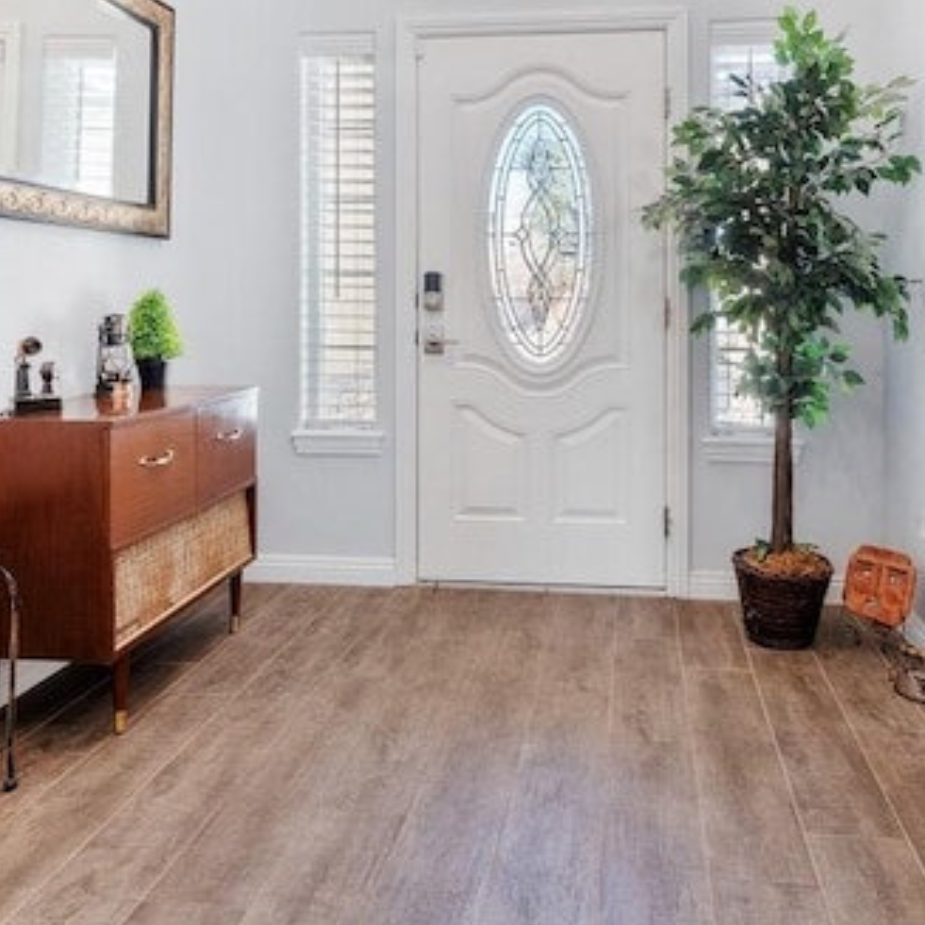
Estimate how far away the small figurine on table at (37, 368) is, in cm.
233.0
